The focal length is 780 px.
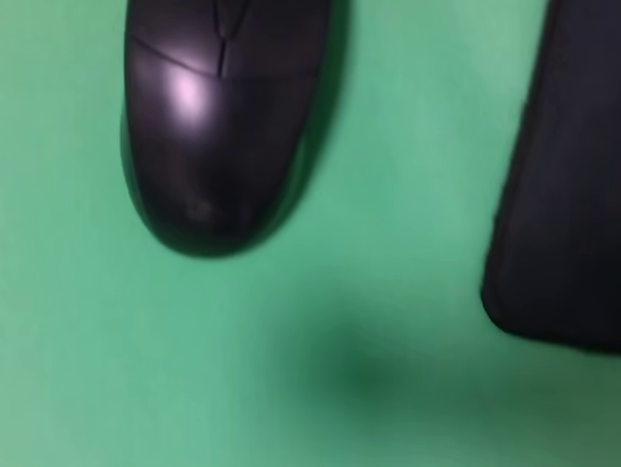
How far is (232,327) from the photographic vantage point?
0.264 m

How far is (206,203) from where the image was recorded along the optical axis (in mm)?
228

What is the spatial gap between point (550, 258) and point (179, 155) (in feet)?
0.427

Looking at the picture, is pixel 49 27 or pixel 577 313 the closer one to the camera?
pixel 49 27

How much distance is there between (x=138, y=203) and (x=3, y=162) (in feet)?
0.153

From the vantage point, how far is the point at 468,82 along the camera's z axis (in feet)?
0.847

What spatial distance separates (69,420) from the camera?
263mm

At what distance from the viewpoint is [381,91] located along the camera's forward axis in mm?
256

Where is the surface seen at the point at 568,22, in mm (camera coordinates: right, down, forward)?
(81, -67, 257)

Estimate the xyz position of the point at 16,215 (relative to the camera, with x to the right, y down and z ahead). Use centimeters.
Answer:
(-9.4, -0.6, 25.0)

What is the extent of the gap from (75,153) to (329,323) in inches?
3.95

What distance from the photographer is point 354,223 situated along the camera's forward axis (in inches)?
10.31

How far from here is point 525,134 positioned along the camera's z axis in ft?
0.858

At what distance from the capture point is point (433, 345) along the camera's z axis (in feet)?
0.892

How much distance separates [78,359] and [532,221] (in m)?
0.158

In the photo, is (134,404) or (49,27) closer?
(49,27)

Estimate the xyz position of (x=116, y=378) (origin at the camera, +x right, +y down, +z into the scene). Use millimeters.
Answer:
(-66, 49, 262)

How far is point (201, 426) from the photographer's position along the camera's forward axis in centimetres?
26.8

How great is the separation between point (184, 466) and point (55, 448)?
0.044m
